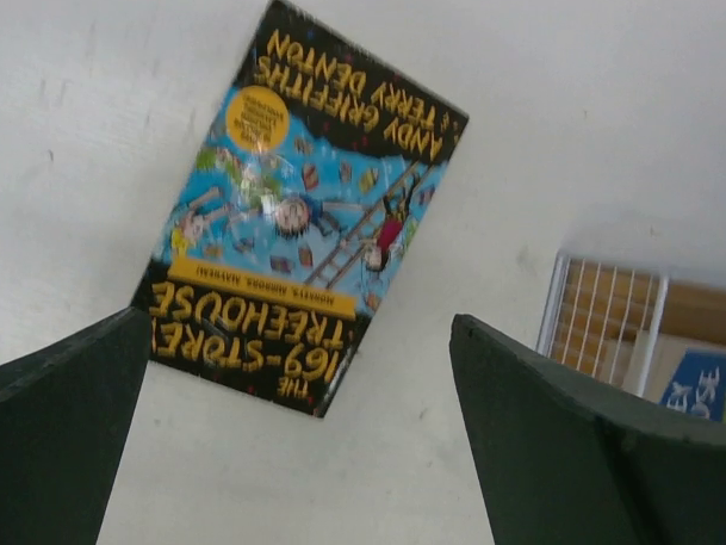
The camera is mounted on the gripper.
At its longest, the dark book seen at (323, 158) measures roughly 19.6 cm.
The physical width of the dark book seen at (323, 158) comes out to 12.7 cm.
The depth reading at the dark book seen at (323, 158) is 28.0 cm.
